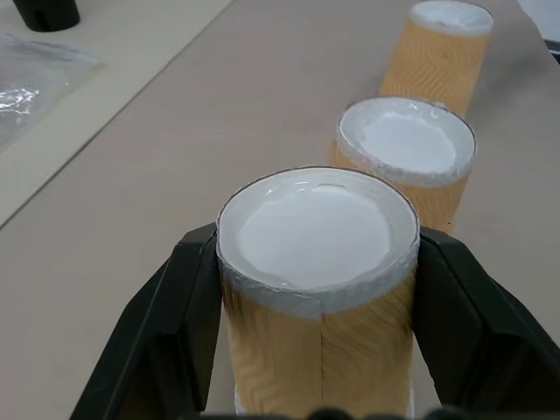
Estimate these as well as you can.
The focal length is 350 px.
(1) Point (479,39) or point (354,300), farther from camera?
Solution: Probably point (479,39).
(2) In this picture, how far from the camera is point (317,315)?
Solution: Estimated at 0.071 m.
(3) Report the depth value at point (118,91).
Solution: Point (118,91) sits about 0.310 m away.
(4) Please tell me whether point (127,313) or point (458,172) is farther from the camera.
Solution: I'd go with point (458,172).
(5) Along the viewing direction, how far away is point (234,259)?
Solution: Point (234,259) sits about 0.081 m away.
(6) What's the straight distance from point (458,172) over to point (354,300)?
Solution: Close to 0.070 m.
